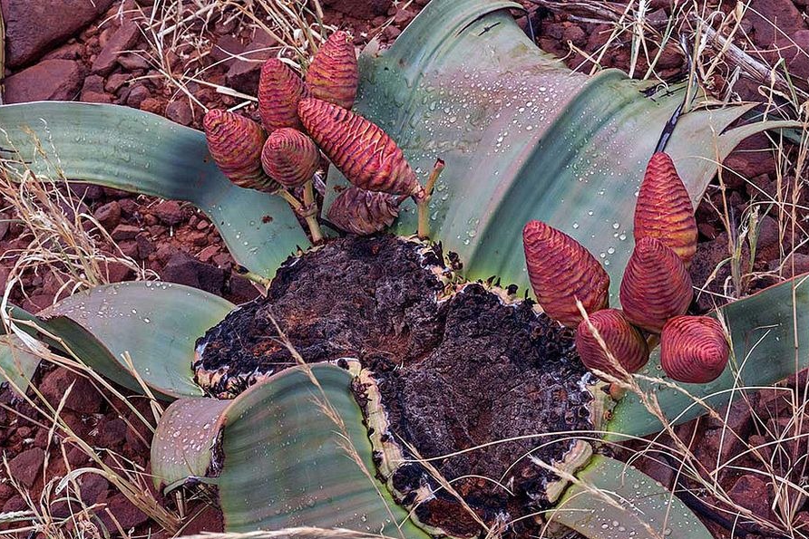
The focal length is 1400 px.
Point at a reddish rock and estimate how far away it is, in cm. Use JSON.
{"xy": [44, 81], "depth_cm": 84.2}
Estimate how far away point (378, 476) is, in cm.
58.6
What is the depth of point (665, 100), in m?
0.643
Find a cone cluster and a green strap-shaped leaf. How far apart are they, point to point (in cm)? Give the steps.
Cone cluster: pixel (638, 292), depth ~ 53.7 cm
Green strap-shaped leaf: pixel (138, 331), depth ~ 62.7 cm
Gap across the image ~ 21.1 cm
Depth gap = 62.7 - 53.7 = 9.0 cm
Straight-line distance = sqrt(gap across the image**2 + depth gap**2) = sqrt(21.1**2 + 9.0**2) = 22.9 cm
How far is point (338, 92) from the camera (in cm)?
63.7
